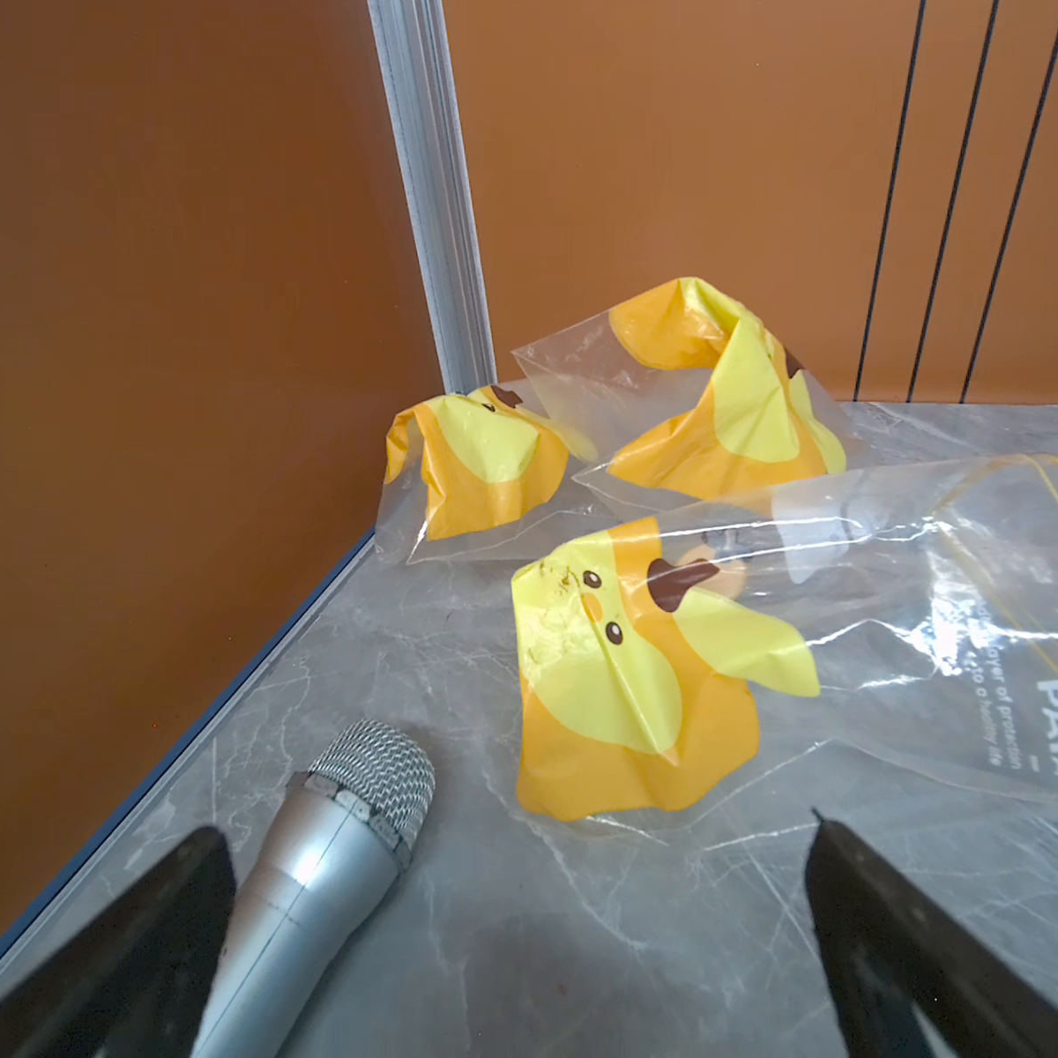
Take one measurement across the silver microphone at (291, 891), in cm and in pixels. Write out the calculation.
Actual size ~ 3.6 cm
Endpoints: (251, 872), (360, 925)
Apparent size = sqrt((360 - 251)**2 + (925 - 872)**2) = 121 px
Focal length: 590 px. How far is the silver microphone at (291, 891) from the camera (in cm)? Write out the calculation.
Depth = focal length * actual size / apparent size = 590 * 3.6 / 121 = 17.6 cm
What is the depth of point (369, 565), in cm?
36.3
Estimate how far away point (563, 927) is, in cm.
18.9
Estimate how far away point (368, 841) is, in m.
0.18
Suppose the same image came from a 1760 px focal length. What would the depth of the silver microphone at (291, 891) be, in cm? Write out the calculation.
Depth = focal length * actual size / apparent size = 1760 * 3.6 / 121 = 52.4 cm
